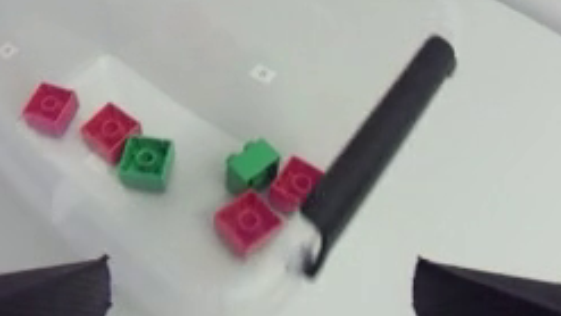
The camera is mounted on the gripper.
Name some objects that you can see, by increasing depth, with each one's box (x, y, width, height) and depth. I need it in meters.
1. red toy block: [213, 191, 69, 66], 0.325 m
2. green toy block: [227, 139, 52, 57], 0.333 m
3. red toy block: [268, 157, 55, 57], 0.339 m
4. green toy block: [118, 136, 57, 57], 0.345 m
5. red toy block: [23, 82, 56, 54], 0.359 m
6. red toy block: [82, 102, 59, 64], 0.359 m

